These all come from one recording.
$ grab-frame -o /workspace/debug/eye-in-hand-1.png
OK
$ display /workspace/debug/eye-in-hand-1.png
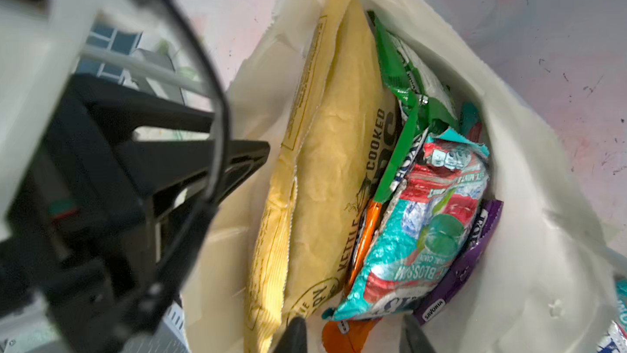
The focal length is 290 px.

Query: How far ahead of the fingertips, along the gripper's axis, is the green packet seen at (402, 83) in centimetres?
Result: 9.9 centimetres
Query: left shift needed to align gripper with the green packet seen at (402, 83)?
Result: No
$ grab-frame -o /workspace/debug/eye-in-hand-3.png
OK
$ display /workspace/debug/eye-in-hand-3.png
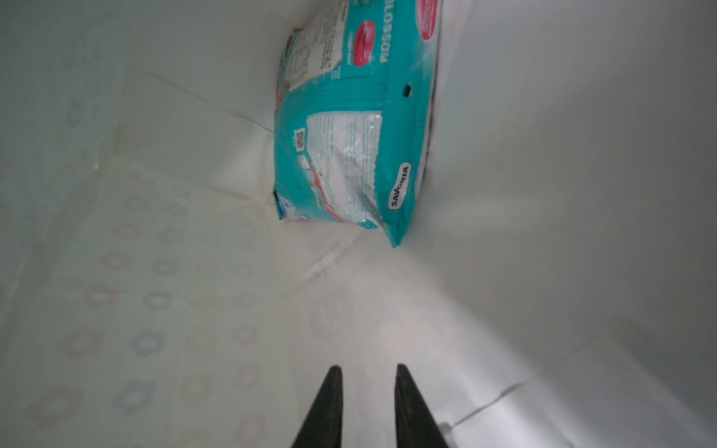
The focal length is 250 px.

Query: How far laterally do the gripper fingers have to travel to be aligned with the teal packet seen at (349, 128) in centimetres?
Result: Left by 0.6 centimetres
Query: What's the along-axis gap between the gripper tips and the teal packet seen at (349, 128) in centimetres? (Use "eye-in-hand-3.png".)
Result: 8.8 centimetres
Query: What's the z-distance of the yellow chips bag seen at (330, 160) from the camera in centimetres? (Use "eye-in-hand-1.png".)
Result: 14.3 centimetres
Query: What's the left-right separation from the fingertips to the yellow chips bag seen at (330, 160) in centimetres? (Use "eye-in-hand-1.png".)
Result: Left by 0.7 centimetres
